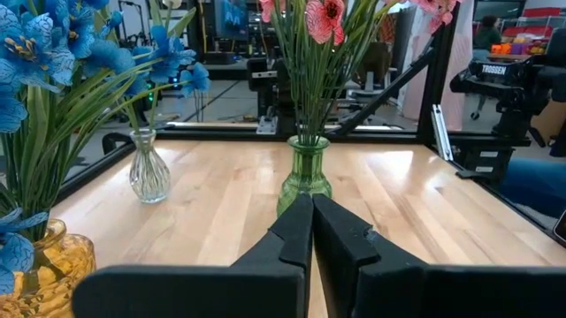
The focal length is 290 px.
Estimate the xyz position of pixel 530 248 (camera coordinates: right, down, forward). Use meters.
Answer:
(0.322, 0.114, 0.373)

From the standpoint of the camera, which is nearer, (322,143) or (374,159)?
(322,143)

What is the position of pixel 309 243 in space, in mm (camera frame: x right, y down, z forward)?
(6, 21, 74)

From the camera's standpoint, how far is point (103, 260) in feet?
1.11

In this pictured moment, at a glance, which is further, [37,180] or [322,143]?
[322,143]

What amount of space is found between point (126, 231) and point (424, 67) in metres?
0.72

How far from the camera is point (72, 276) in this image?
229 millimetres

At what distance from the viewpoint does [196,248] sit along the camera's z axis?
362 millimetres

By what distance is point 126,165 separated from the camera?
60.0 cm

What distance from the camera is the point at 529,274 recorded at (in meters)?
0.03

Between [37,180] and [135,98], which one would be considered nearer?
[37,180]

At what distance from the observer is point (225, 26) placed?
1423 millimetres

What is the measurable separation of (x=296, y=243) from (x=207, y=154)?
63.6 cm

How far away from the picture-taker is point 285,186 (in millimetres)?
362

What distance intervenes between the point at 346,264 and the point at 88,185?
0.57 m

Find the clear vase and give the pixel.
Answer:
(149, 168)

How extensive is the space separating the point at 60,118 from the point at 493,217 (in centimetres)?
55.3

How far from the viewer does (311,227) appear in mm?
83
